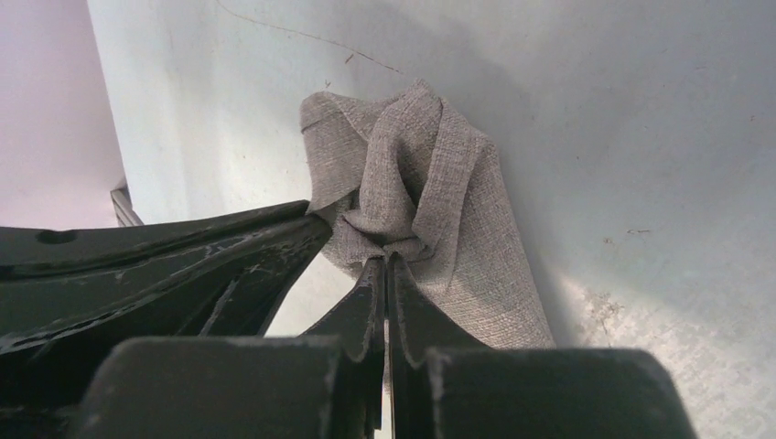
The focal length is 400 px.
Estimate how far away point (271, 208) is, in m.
0.143
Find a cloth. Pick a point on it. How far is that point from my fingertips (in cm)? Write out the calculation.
Where the fingertips would meet: at (387, 264), depth ≈ 14.9 cm
Cloth: at (411, 200), depth ≈ 14.1 cm
Forward = object depth - fingertip depth = 14.1 - 14.9 = -0.8 cm
Right of the fingertips ≈ 0.9 cm
Down from the fingertips ≈ -2.4 cm
Straight-line distance = √(forward² + right² + down²) = √((-0.8)² + 0.9² + (-2.4)²) = 2.7 cm
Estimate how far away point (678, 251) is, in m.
0.109
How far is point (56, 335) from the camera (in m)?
0.092
